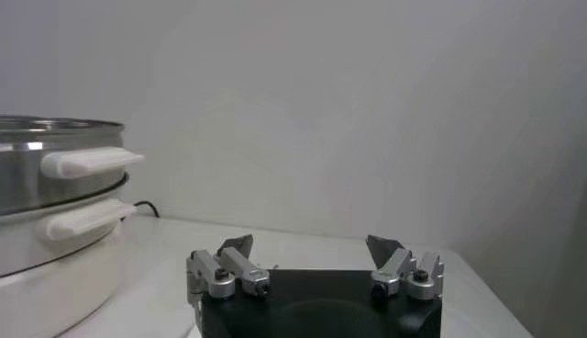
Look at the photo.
the point at (262,221) z-depth: 65.3 cm
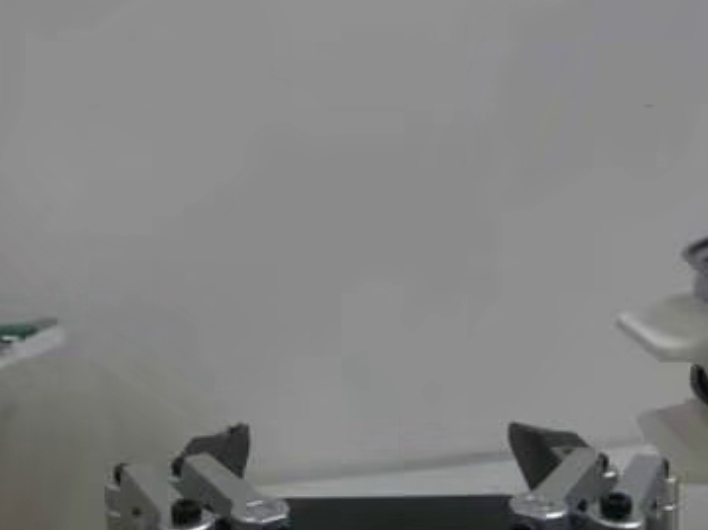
the point at (490,199) z-depth: 63.8 cm
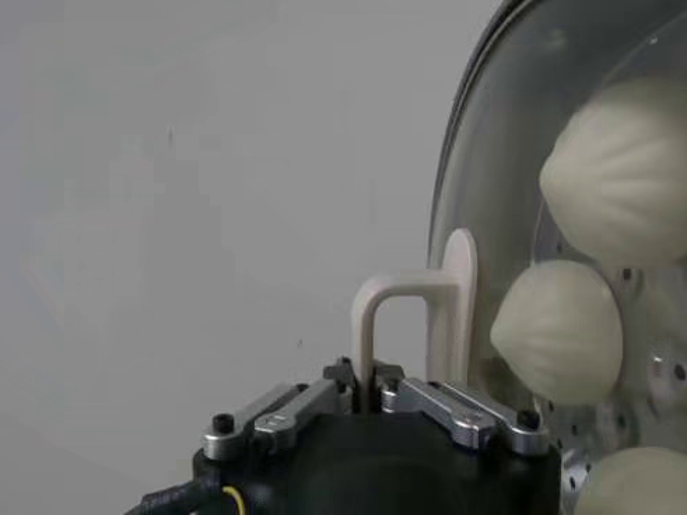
the point at (18,434) z-depth: 50.5 cm
